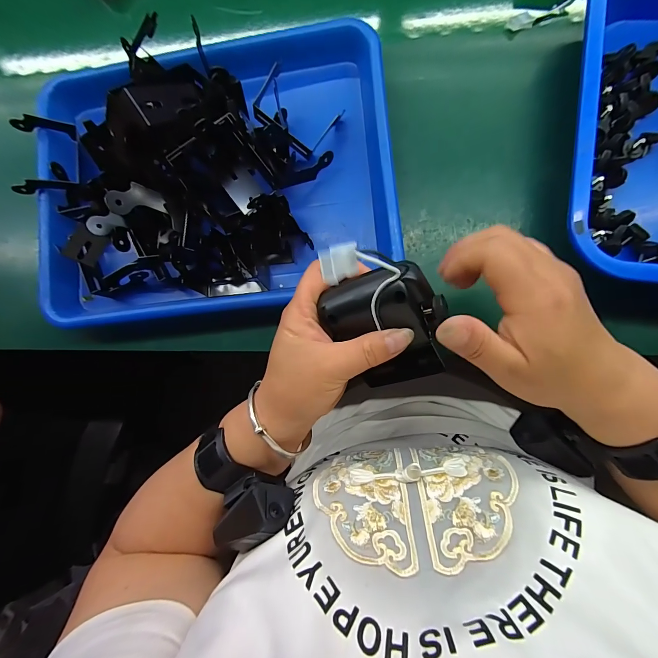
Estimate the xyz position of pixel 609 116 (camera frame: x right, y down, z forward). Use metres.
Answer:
(0.234, -0.177, 0.272)

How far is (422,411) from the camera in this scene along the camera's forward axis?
0.343 metres

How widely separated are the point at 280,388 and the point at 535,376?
14.8 cm

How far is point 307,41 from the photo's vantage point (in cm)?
30.0

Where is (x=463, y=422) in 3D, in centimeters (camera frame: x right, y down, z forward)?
(12.8, 8.9, 31.1)

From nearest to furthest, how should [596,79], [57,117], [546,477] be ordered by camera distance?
[546,477]
[596,79]
[57,117]

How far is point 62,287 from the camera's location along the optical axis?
315 mm

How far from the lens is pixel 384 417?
13.28 inches

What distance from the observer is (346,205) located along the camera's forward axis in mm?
303

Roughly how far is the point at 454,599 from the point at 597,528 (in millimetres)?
88

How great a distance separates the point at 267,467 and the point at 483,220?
10.77 inches

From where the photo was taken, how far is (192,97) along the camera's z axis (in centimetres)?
25.4

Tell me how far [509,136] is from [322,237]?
0.622ft

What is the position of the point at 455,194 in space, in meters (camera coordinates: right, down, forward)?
(0.114, -0.121, 0.294)

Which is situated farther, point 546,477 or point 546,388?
point 546,477

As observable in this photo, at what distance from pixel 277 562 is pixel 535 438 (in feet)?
0.633

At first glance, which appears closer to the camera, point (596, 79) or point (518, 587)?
point (518, 587)

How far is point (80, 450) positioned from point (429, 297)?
62.2 centimetres

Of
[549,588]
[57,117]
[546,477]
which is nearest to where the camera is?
[549,588]

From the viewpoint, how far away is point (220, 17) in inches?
13.46

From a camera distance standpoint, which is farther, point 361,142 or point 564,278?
point 361,142

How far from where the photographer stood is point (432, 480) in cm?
22.0

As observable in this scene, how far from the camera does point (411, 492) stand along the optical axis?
21.8 cm
